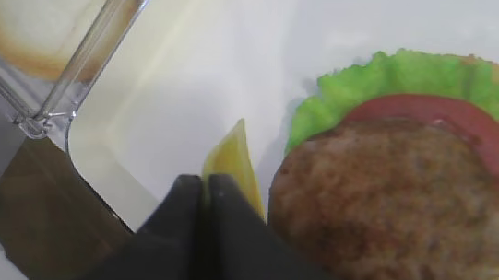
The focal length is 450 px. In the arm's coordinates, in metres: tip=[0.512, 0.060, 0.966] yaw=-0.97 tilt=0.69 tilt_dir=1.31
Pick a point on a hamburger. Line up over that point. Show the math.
Hamburger: pixel (385, 190)
Spot straight below the gripper: (295, 195)
Error right in the image ≈ 0.036 m
Error up in the image ≈ 0.003 m
Image right, in the arm's axes = (cos(yaw), sin(yaw)) = (cos(-0.97), sin(-0.97)) = (0.565, -0.825)
Image up, in the arm's axes = (-sin(yaw), cos(yaw)) = (0.825, 0.565)
Move = error right × image right + error up × image up = 0.036 × (0.565, -0.825) + 0.003 × (0.825, 0.565) = (0.023, -0.028) m
New position = tip + move = (0.512, 0.060) + (0.023, -0.028) = (0.535, 0.032) m
Distance to move = √(0.023² + (-0.028)²) = 0.036 m
Lined up before the move (within 0.02 m)? 0.036 ≥ 0.02, so no
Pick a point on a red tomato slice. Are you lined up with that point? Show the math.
Red tomato slice: pixel (457, 116)
Spot straight below the gripper: (295, 195)
Error right in the image ≈ 0.062 m
Error up in the image ≈ 0.032 m
Image right, in the arm's axes = (cos(yaw), sin(yaw)) = (cos(-0.97), sin(-0.97)) = (0.565, -0.825)
Image up, in the arm's axes = (-sin(yaw), cos(yaw)) = (0.825, 0.565)
Move = error right × image right + error up × image up = 0.062 × (0.565, -0.825) + 0.032 × (0.825, 0.565) = (0.061, -0.033) m
New position = tip + move = (0.512, 0.060) + (0.061, -0.033) = (0.573, 0.027) m
Distance to move = √(0.061² + (-0.033)²) = 0.069 m
Lined up (within 0.02 m)? 0.069 ≥ 0.02, so no
